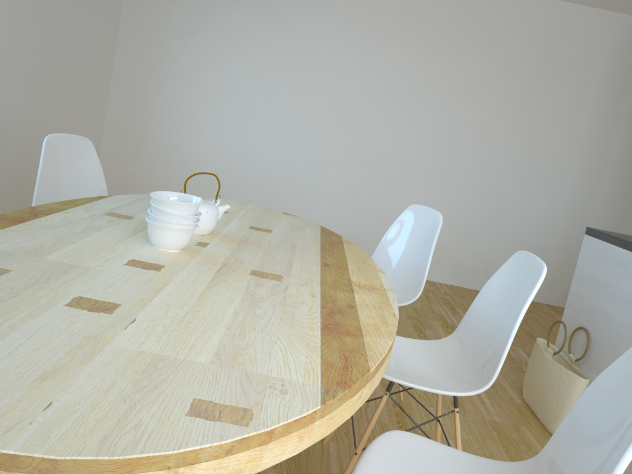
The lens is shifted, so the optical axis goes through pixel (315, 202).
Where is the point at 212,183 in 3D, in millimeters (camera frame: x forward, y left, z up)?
(5043, 960, 175)

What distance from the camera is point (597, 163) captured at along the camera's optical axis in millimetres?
4996

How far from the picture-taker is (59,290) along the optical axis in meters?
1.12

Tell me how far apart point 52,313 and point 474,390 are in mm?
1191

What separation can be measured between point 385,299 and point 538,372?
158 centimetres

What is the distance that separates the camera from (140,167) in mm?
5030

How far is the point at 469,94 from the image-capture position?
4.92m

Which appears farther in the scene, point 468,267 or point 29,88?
point 468,267

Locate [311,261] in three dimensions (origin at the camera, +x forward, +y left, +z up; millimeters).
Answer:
(1802, 15, -196)

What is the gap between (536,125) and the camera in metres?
4.96

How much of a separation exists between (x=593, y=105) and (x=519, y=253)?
12.2 feet

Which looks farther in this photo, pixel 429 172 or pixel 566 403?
pixel 429 172

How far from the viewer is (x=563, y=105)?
4933 millimetres

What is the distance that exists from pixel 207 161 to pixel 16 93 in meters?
1.81

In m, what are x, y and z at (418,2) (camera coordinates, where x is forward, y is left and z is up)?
(4.83, -0.90, 1.77)

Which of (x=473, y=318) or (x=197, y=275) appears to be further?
(x=473, y=318)

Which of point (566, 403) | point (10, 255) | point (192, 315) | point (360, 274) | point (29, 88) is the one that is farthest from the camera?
point (29, 88)

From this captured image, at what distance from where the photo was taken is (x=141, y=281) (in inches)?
50.3

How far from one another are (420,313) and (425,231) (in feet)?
5.15

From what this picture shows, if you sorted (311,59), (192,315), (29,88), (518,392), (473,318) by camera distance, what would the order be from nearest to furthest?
1. (192,315)
2. (473,318)
3. (518,392)
4. (29,88)
5. (311,59)

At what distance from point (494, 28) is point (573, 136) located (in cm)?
122

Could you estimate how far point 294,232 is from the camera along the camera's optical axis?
7.39 ft

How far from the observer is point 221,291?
1322mm
